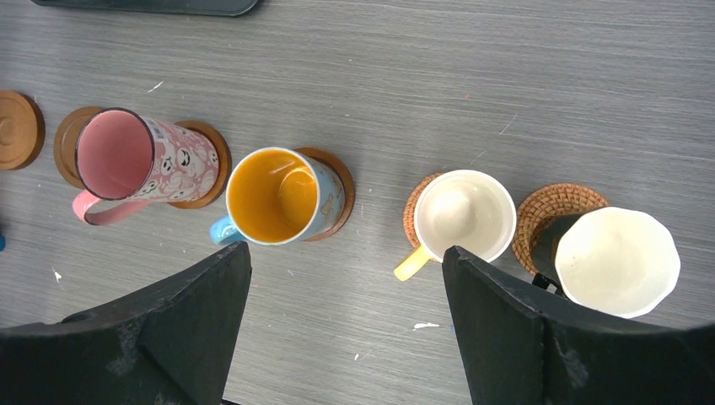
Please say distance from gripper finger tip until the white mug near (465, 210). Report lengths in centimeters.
21.6 cm
